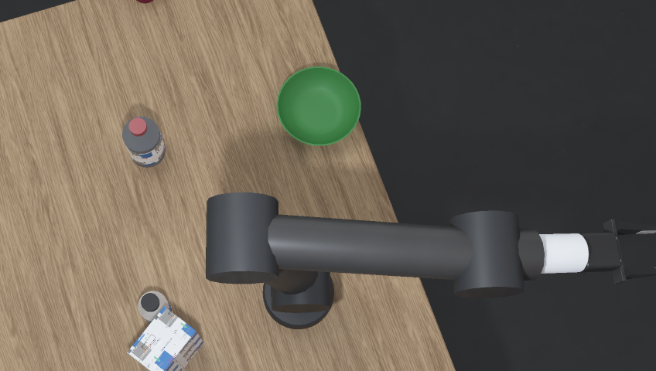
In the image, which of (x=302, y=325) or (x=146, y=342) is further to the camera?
(x=302, y=325)

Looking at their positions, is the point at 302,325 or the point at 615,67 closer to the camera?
the point at 302,325

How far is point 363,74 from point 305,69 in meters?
1.030

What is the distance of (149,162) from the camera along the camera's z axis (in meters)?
1.782

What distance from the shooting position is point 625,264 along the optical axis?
8.974ft

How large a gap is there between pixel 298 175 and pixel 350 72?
1.084 metres

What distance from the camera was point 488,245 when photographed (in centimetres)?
131.3

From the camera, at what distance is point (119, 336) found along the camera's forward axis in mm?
1722

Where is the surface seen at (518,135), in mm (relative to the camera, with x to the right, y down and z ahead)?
(555, -145, 2824)

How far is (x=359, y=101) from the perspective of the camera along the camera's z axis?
1.825 meters

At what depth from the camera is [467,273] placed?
51.84 inches

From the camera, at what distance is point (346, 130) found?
182.3cm

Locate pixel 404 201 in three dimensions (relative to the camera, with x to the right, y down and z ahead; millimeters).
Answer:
(218, 45, 2752)

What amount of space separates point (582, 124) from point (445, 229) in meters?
1.638

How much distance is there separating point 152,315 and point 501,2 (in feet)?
5.660

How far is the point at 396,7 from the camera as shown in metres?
2.915

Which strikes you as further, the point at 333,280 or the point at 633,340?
the point at 633,340
